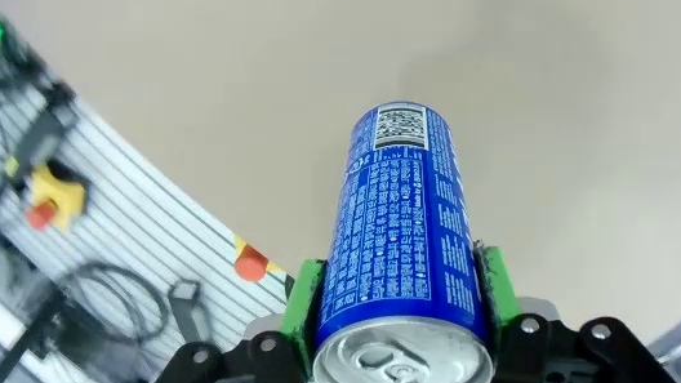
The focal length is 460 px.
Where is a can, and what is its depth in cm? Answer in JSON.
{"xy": [400, 236], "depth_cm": 13.3}
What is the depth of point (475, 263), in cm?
14.4
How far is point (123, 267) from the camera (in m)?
0.632
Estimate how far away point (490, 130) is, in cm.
38.6
